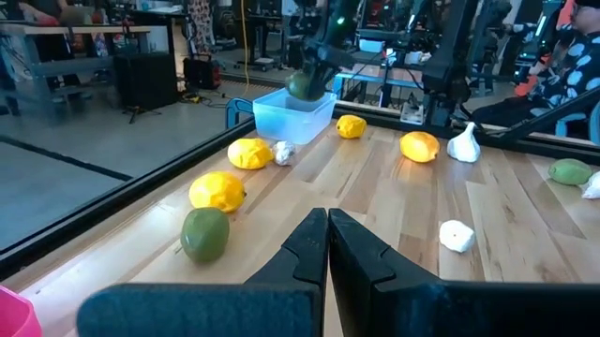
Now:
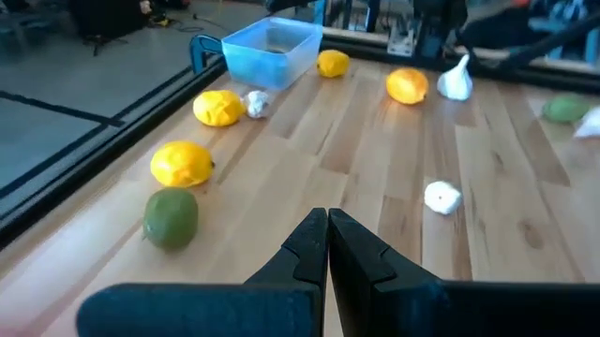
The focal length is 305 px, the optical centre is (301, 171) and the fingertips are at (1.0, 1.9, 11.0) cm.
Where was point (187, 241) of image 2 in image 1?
[218, 256]
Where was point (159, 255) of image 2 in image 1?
[191, 267]
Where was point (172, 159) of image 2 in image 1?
[211, 185]
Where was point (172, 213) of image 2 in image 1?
[209, 226]
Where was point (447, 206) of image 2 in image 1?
[462, 243]
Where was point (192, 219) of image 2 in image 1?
[223, 237]
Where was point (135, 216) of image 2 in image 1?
[170, 234]
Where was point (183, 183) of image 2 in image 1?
[218, 206]
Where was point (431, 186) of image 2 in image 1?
[445, 224]
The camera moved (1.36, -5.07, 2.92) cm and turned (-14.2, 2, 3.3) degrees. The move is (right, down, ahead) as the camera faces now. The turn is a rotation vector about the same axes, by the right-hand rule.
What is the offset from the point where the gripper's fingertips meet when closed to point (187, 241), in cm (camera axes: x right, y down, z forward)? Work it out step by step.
Match in image 1: (218, 256)
Lens distortion: small
Corrected for the turn = (218, 256) rotated by (14.2, -2, -3.3) degrees = (213, 184)
Disparity in y = 184 - 241 = -57 px
Pixels from centre = 184 - 171 = 13 px
Depth = (focal length * move down - pixels from centre * move ahead) / disparity = (305 * (-5.07) - 13 * 2.92) / (-57) = (-1546.35 - 37.96) / (-57) = -1584.31 / (-57) = 27.8 cm
Right of the camera = (x - centre x) * depth / focal length = (187 - 301) * 27.8 / 305 = -10.4 cm
Down from the camera = (y - centre y) * depth / focal length = (241 - 171) * 27.8 / 305 = 6.4 cm
Offset = (right, down, depth) - fingertips = (-10.4, 6.4, 27.8) - (1.0, 1.9, 11.0) = (-11.4, 4.5, 16.8) cm
Between the fingers? no
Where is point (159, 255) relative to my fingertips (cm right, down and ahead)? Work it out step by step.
Match in image 1: (191, 267)
Lens distortion: small
Corrected for the turn = (191, 267) rotated by (14.2, -2, -3.3) degrees = (188, 195)
Disparity in y = 195 - 255 = -60 px
Pixels from centre = 195 - 171 = 24 px
Depth = (focal length * move down - pixels from centre * move ahead) / disparity = (305 * (-5.07) - 24 * 2.92) / (-60) = (-1546.35 - 70.08) / (-60) = -1616.43 / (-60) = 26.9 cm
Right of the camera = (x - centre x) * depth / focal length = (159 - 301) * 26.9 / 305 = -12.5 cm
Down from the camera = (y - centre y) * depth / focal length = (255 - 171) * 26.9 / 305 = 7.4 cm
Offset = (right, down, depth) - fingertips = (-12.5, 7.4, 26.9) - (1.0, 1.9, 11.0) = (-13.5, 5.5, 15.9) cm
Between the fingers? no
